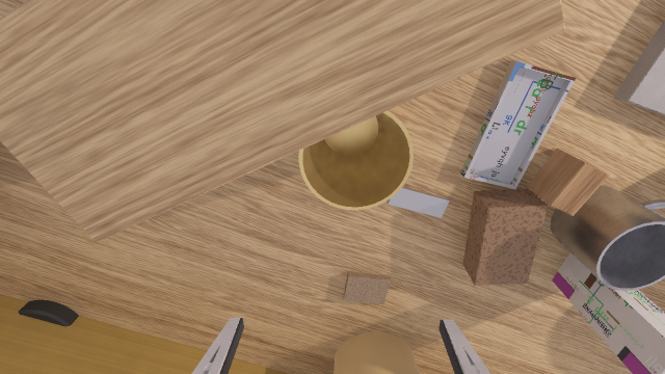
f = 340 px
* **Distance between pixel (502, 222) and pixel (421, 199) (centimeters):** 8.5
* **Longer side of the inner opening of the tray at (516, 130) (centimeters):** 11.3
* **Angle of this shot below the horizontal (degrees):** 64
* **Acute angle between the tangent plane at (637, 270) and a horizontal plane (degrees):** 90
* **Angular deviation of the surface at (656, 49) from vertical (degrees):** 1
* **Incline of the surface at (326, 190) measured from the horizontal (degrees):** 81
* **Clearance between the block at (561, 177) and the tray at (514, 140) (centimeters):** 1.8
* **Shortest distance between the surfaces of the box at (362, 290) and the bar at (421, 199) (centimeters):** 9.9
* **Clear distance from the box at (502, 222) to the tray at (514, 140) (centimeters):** 0.5
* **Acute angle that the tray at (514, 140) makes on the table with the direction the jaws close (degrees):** 75
